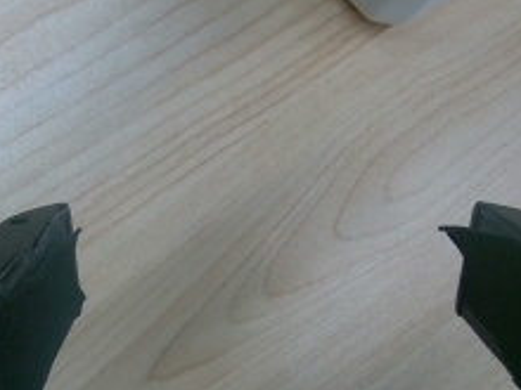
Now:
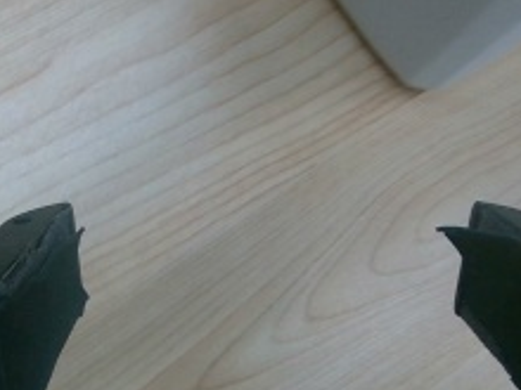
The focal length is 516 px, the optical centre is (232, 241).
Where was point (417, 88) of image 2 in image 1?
[383, 23]
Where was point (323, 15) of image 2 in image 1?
out of view
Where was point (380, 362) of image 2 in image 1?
[348, 336]
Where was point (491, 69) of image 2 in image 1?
out of view
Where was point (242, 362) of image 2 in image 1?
[197, 346]
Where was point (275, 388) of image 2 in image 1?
[235, 371]
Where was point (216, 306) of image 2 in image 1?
[165, 287]
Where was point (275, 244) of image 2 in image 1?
[227, 214]
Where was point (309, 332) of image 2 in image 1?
[268, 308]
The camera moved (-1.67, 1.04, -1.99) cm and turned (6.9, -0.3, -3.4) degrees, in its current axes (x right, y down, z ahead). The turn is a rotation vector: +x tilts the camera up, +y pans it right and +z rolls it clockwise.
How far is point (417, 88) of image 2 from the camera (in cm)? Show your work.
In image 1: (383, 23)
Lens distortion: small
Corrected for the turn = (383, 23) rotated by (-6.9, 0.3, 3.4) degrees = (390, 102)
Disparity in x = 390 - 417 = -27 px
Pixels from centre = 390 - 232 = 158 px
Depth = (focal length * move right - pixels from centre * move ahead) / disparity = (516 * (-1.67) - 158 * (-1.99)) / (-27) = (-861.72 - (-314.42)) / (-27) = -547.3 / (-27) = 20.3 cm
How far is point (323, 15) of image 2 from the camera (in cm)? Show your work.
In image 1: out of view, so can't triangulate
Depth ≈ 20.5 cm
